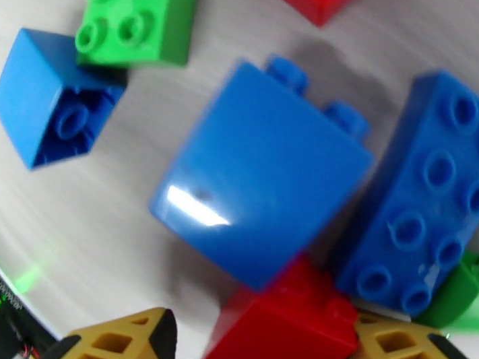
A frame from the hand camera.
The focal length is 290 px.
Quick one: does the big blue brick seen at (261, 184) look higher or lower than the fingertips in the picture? higher
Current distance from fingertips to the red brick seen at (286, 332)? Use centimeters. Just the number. 3.2
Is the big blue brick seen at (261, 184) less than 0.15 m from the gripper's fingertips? yep
